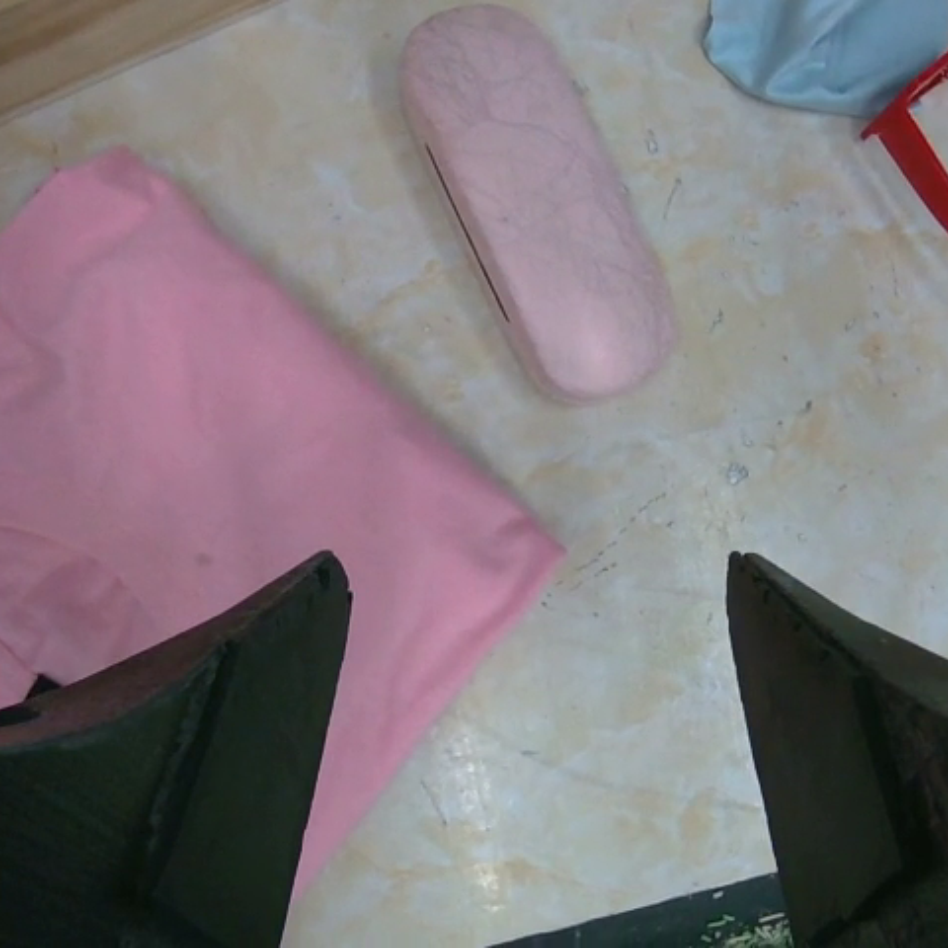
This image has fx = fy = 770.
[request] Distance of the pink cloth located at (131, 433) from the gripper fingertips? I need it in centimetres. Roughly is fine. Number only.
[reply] 19
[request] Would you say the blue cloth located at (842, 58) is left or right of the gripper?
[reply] right
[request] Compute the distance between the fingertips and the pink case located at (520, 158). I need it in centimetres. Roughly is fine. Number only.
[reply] 19
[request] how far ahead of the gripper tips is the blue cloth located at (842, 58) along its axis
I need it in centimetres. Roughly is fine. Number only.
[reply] 27
